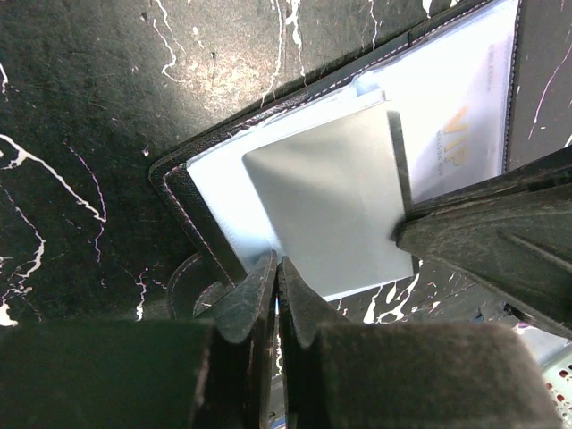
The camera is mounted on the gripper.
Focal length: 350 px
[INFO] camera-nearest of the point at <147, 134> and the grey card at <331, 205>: the point at <147, 134>
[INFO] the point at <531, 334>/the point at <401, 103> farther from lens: the point at <531, 334>
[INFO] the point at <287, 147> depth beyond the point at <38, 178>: 0.9 inches
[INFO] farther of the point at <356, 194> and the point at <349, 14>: the point at <356, 194>
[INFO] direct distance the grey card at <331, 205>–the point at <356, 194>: 0.4 inches
